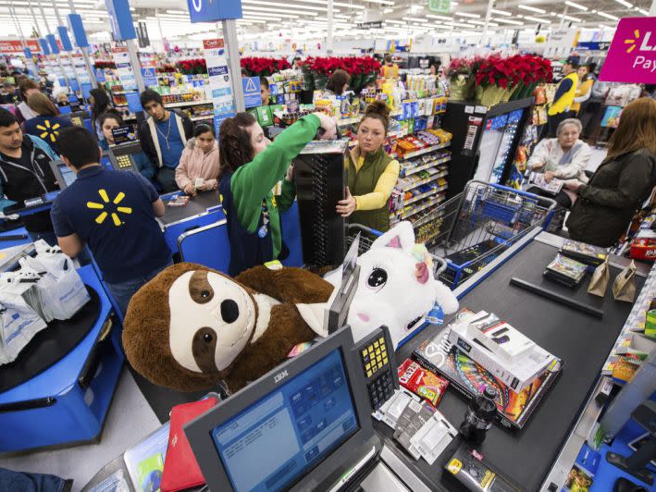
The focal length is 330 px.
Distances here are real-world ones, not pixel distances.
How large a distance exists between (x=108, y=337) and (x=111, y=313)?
20cm

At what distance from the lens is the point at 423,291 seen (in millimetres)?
1288

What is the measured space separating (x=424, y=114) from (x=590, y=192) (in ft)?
6.26

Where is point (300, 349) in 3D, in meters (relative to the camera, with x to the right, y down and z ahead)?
(-0.10, 0.38, 1.21)

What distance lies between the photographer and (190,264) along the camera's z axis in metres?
1.24

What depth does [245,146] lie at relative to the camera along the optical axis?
1.91 meters

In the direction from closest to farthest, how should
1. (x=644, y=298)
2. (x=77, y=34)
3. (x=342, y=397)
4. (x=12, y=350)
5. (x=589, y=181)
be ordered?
(x=342, y=397)
(x=644, y=298)
(x=12, y=350)
(x=589, y=181)
(x=77, y=34)

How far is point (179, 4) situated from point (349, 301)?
21.2m

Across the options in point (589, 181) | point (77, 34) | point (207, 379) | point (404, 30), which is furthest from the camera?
point (404, 30)

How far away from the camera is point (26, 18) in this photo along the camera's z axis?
3003cm

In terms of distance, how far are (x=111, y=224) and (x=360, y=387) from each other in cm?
184

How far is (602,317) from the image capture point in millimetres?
1637

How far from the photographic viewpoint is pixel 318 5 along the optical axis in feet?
72.6

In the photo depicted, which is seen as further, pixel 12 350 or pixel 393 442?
pixel 12 350

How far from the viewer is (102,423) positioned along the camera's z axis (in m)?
2.23

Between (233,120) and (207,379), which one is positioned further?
(233,120)

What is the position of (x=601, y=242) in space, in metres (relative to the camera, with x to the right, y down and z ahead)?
(2.35, -0.03, 2.91)

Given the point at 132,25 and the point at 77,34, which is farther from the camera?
the point at 77,34

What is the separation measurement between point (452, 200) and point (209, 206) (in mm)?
2142

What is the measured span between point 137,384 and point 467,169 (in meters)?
4.33

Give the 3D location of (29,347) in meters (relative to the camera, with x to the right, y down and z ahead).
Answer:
(-1.87, 0.63, 2.01)

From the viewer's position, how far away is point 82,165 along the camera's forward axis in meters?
1.89

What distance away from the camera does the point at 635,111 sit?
255 cm
